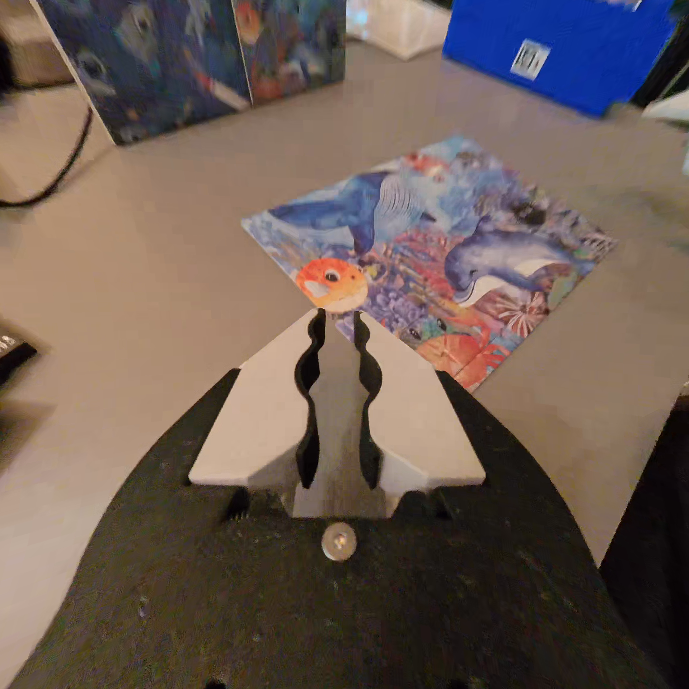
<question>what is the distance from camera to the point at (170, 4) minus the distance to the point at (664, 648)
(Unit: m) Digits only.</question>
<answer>0.101</answer>
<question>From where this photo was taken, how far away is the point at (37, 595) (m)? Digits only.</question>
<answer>0.119</answer>
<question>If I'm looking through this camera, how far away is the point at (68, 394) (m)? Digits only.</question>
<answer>0.157</answer>
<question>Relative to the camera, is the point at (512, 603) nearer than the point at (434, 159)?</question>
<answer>yes</answer>
